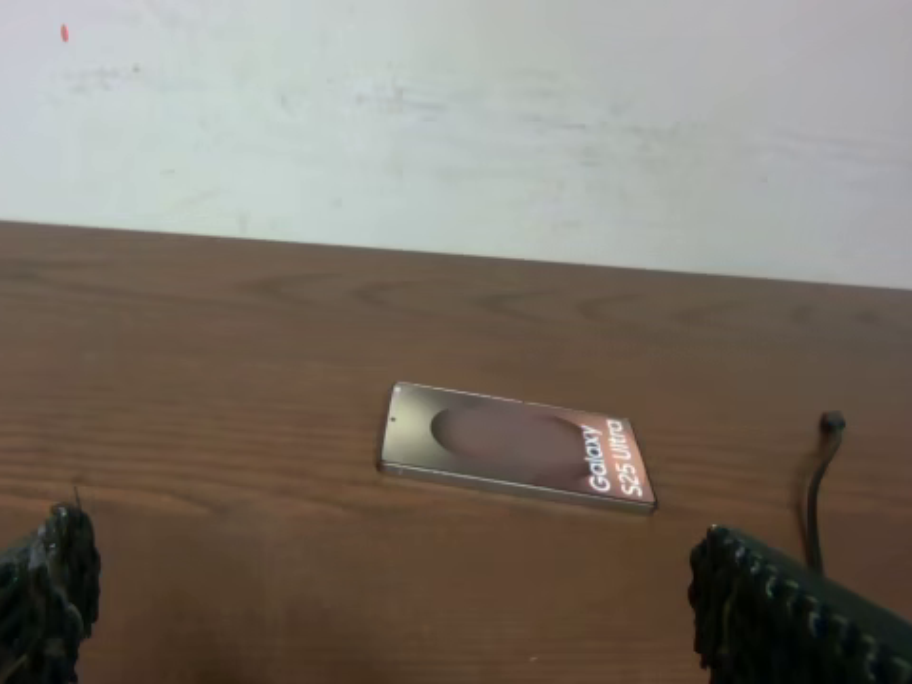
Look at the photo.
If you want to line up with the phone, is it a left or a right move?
right
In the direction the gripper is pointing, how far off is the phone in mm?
238
